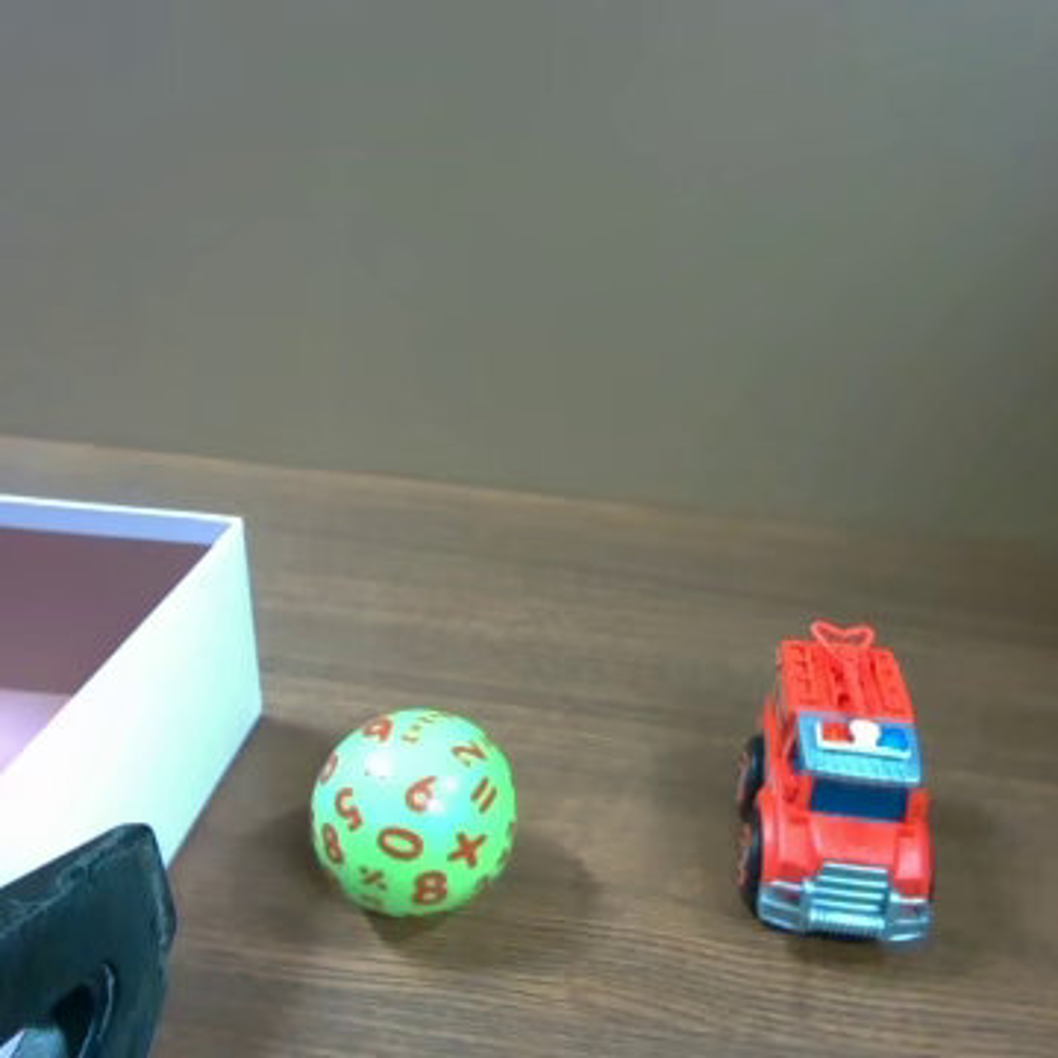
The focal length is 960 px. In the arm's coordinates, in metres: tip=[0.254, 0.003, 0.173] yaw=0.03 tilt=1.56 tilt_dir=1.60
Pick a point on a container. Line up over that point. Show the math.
Container: pixel (160, 706)
Going straight down, the gripper lands: below the image
Error right in the image ~ -0.142 m
Error up in the image ~ 0.173 m
Image right, in the arm's axes = (cos(yaw), sin(yaw)) = (cos(0.03), sin(0.03)) = (1.000, 0.030)
Image up, in the arm's axes = (-sin(yaw), cos(yaw)) = (-0.030, 1.000)
Move = error right * image right + error up * image up = -0.142 * (1.000, 0.030) + 0.173 * (-0.030, 1.000) = (-0.147, 0.169) m
Goal = tip + move = (0.254, 0.003) + (-0.147, 0.169) = (0.107, 0.172) m
Distance to move = sqrt((-0.147)**2 + 0.169**2) = 0.224 m
Lined up to begin with (within 0.02 m)? 0.224 >= 0.02, so no
